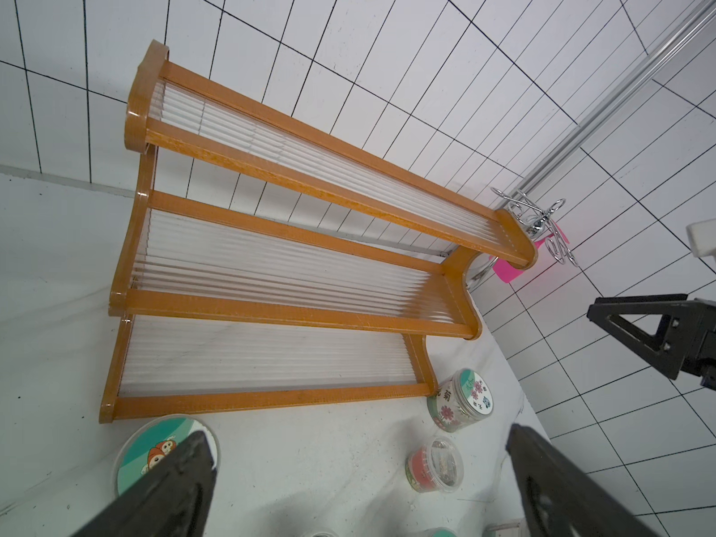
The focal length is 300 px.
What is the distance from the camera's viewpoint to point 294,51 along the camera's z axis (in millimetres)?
416

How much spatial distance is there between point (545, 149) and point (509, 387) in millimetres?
583

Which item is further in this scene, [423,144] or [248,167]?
[423,144]

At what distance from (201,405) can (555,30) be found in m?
0.797

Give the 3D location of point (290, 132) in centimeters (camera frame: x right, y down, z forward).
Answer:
(-6.9, -13.2, 31.1)

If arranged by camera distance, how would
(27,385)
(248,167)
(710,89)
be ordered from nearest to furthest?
(248,167)
(27,385)
(710,89)

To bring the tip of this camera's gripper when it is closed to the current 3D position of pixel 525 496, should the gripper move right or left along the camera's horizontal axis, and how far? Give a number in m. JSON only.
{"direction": "right", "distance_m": 0.047}

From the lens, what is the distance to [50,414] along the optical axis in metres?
0.298

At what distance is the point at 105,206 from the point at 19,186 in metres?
0.091

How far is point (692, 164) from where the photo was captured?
60.9 centimetres

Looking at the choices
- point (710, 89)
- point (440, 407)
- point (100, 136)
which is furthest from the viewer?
point (710, 89)

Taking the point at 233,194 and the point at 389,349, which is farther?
the point at 389,349

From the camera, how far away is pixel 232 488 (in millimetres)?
343

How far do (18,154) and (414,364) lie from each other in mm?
674

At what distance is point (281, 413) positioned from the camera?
0.422 m

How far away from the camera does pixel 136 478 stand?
0.792 feet

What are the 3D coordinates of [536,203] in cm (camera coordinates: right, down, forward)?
(48.3, -16.6, 82.7)

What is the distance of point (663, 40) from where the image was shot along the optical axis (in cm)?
64.2

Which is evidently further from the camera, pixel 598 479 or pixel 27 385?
pixel 598 479

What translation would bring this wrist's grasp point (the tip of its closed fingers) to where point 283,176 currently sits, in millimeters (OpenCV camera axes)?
(-62, -123, 157)

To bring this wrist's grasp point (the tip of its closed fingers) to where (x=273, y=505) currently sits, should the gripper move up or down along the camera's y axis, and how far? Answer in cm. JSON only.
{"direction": "down", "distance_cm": 21.3}

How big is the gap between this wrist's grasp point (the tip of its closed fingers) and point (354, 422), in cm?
42.0

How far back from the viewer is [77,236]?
1.341ft

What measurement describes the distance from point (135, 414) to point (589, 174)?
0.976 meters

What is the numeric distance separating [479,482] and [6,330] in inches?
27.43

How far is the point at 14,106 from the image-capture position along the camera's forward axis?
344mm

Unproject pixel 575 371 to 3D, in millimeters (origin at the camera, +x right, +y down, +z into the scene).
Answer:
(519, 230, 729)
